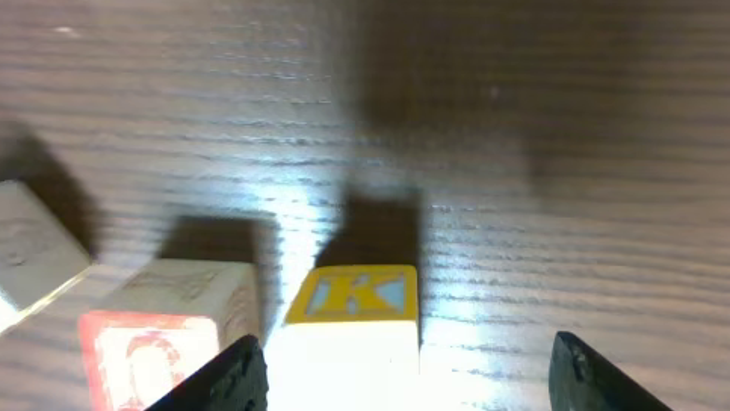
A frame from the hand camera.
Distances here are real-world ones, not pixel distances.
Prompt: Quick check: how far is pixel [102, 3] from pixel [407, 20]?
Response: ~2.9 in

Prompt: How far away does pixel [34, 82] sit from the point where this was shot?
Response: ~5.1 in

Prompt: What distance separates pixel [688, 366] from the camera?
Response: ~5.2 in

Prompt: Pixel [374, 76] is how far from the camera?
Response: ~4.7 in

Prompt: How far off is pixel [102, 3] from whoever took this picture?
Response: ~4.8 in

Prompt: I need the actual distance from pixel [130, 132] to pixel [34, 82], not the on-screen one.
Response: ~1.1 in

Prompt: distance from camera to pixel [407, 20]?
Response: ~4.5 in

